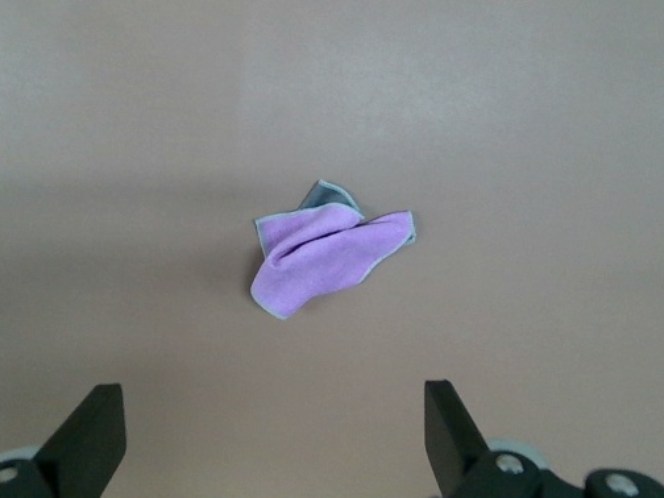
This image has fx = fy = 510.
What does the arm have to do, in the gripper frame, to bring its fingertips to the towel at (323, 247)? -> 1.2 inches to the right, then 1.6 inches down, then 16.4 inches forward
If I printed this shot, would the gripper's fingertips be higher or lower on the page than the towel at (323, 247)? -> lower
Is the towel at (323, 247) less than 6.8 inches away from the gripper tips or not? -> no
